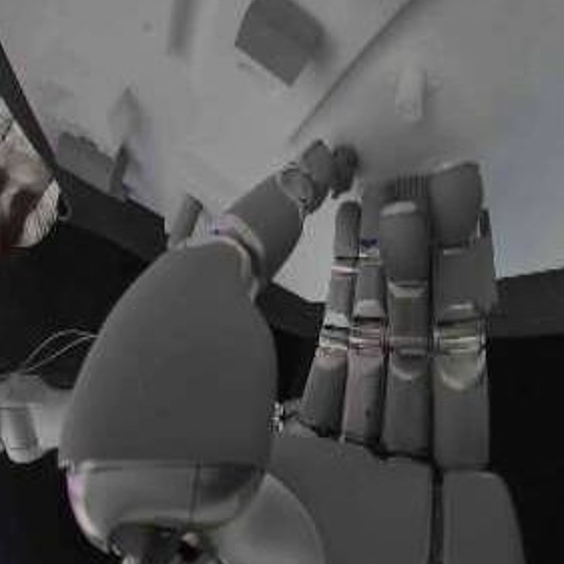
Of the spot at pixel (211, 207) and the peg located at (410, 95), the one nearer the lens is the peg located at (410, 95).
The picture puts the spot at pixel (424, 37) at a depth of 7 centimeters.
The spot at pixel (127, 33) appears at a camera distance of 9 centimeters.
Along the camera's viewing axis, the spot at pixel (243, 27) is 6 centimeters out.
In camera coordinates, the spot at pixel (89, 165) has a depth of 19 centimeters.
